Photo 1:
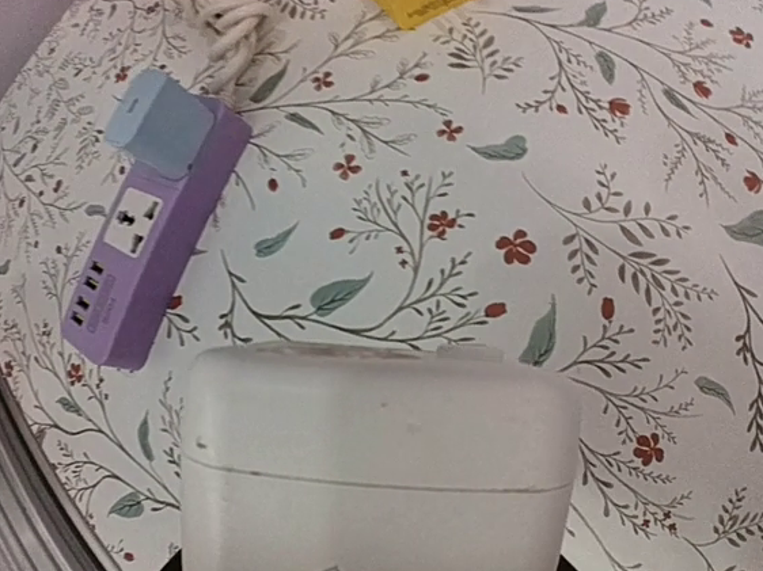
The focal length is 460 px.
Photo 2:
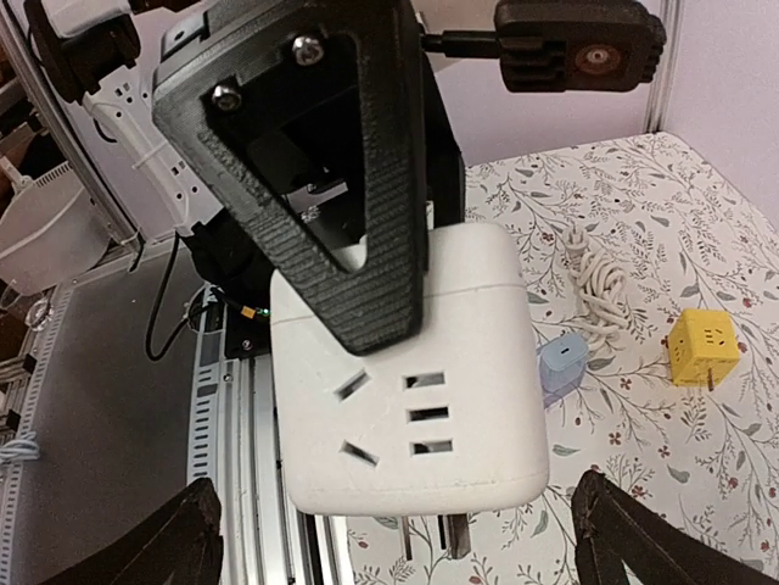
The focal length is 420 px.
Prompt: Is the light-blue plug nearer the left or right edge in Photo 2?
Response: right

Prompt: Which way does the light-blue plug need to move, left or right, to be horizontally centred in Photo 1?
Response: right

